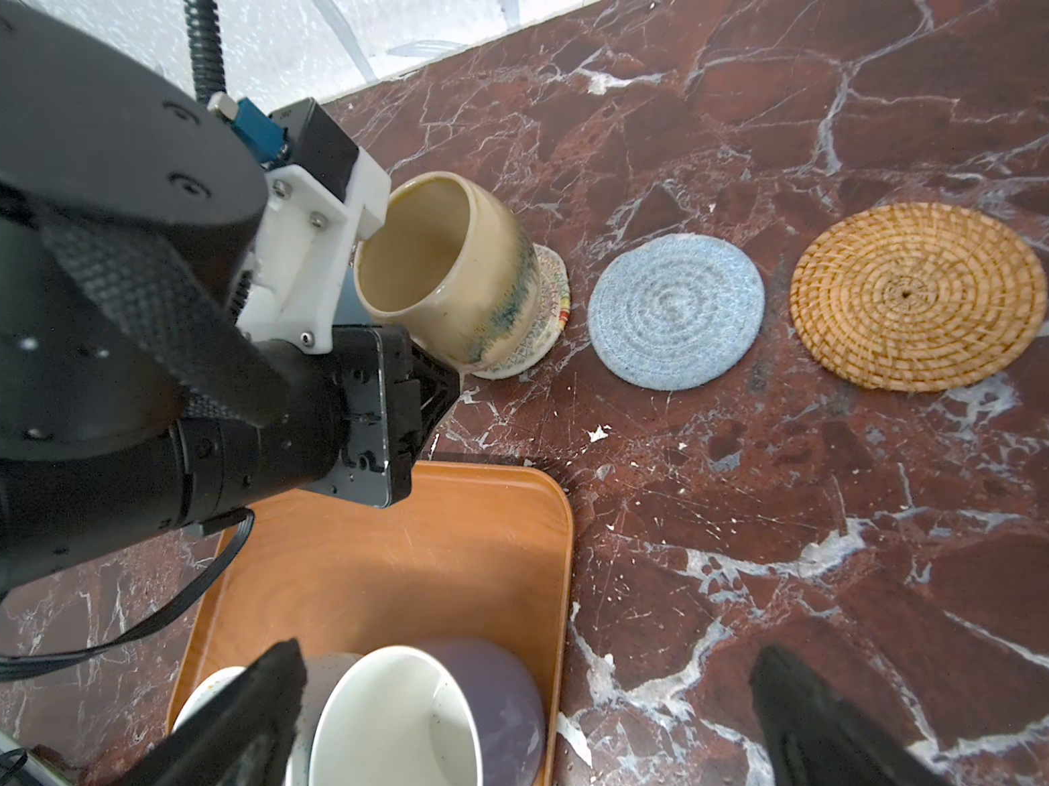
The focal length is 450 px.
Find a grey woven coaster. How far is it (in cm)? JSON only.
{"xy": [677, 309], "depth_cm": 28.9}
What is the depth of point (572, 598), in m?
0.265
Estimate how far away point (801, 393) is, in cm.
25.1
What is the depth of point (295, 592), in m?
0.347
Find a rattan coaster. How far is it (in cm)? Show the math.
Location: (917, 295)
Edge pixels: (918, 202), (918, 392)
Size in the image = 392 − 202 = 190 px
Physical size ≈ 10.5 cm
Depth = focal length × physical size / size in the image = 450 × 10.5 / 190 = 24.9 cm
